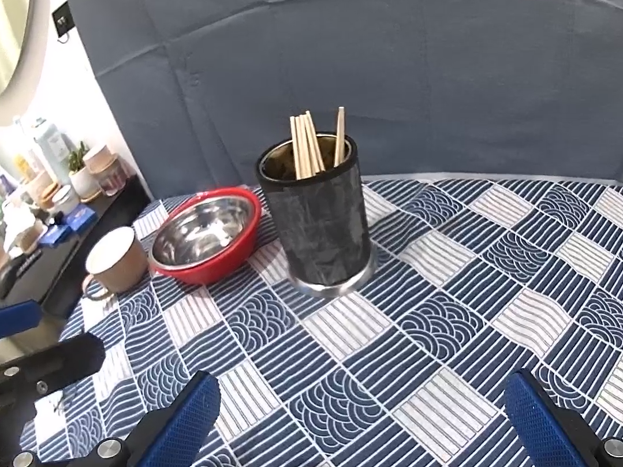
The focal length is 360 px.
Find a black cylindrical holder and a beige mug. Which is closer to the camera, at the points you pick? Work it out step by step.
Black cylindrical holder: pixel (318, 214), depth: about 34.4 cm
Beige mug: pixel (116, 261), depth: about 43.6 cm
Comparison: 34.4 < 43.6
Closer: black cylindrical holder
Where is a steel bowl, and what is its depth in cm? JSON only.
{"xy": [209, 227], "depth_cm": 51.3}
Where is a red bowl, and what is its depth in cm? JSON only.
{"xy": [219, 266], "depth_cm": 42.7}
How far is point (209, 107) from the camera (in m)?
0.501
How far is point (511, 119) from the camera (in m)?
0.459
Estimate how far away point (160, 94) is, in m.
0.484
